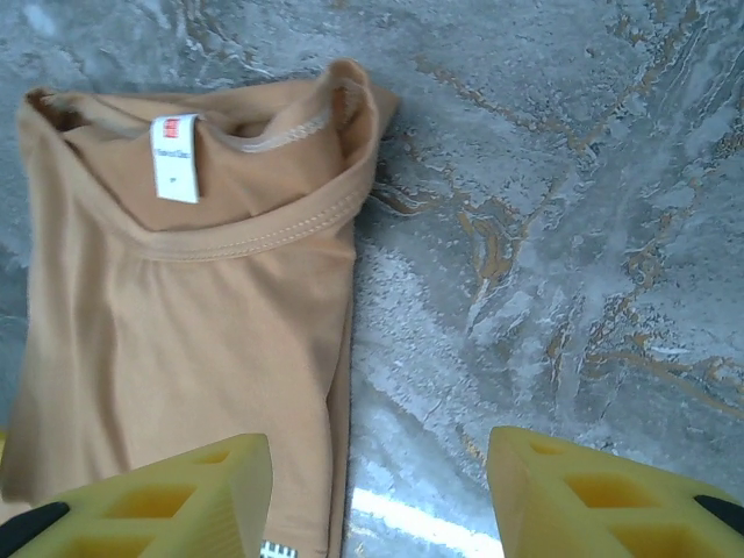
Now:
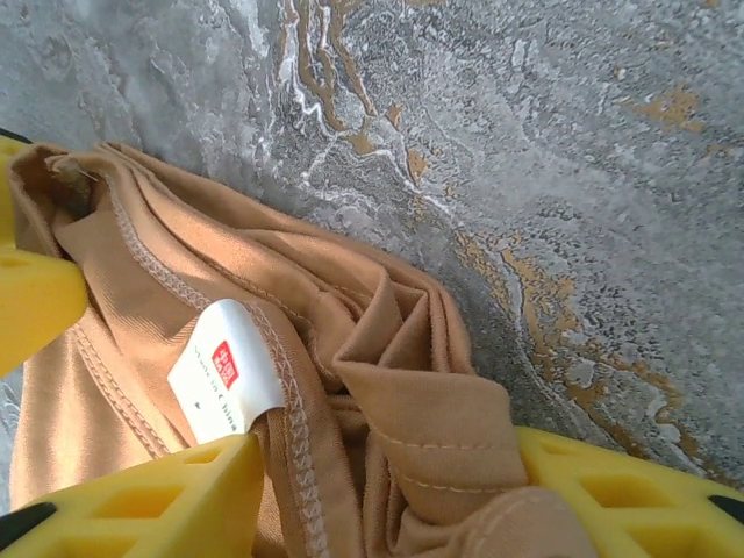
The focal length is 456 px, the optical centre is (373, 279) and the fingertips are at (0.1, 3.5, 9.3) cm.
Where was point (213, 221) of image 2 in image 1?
[149, 100]
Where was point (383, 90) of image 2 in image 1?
[229, 28]
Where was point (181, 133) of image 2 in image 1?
[123, 82]
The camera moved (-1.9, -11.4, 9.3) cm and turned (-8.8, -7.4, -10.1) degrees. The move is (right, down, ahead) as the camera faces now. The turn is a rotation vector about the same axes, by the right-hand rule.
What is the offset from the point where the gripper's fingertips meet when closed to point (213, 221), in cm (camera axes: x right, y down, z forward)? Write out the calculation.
Match in image 1: (149, 100)
Lens distortion: small
Corrected for the turn = (149, 100) rotated by (8.8, 7.4, 10.1) degrees = (244, -8)
Disparity in y = -8 - 221 = -229 px
Pixels from centre = -8 - 279 = -287 px
Depth = (focal length * move down - pixels from centre * move ahead) / disparity = (456 * (-11.4) - (-287) * 9.3) / (-229) = (-5198.4 - (-2669.1)) / (-229) = -2529.3 / (-229) = 11.0 cm
Right of the camera = (x - centre x) * depth / focal length = (213 - 373) * 11.0 / 456 = -3.9 cm
Down from the camera = (y - centre y) * depth / focal length = (221 - 279) * 11.0 / 456 = -1.4 cm
Offset = (right, down, depth) - fingertips = (-3.9, -1.4, 11.0) - (0.1, 3.5, 9.3) = (-4.0, -4.9, 1.7) cm
Between the fingers? no
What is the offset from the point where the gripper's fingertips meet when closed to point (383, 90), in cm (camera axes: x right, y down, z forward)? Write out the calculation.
Match in image 1: (229, 28)
Lens distortion: small
Corrected for the turn = (229, 28) rotated by (8.8, 7.4, 10.1) degrees = (335, -82)
Disparity in y = -82 - 90 = -172 px
Pixels from centre = -82 - 279 = -361 px
Depth = (focal length * move down - pixels from centre * move ahead) / disparity = (456 * (-11.4) - (-361) * 9.3) / (-172) = (-5198.4 - (-3357.3)) / (-172) = -1841.1 / (-172) = 10.7 cm
Right of the camera = (x - centre x) * depth / focal length = (383 - 373) * 10.7 / 456 = 0.2 cm
Down from the camera = (y - centre y) * depth / focal length = (90 - 279) * 10.7 / 456 = -4.4 cm
Offset = (right, down, depth) - fingertips = (0.2, -4.4, 10.7) - (0.1, 3.5, 9.3) = (0.1, -7.9, 1.4) cm
Between the fingers? no
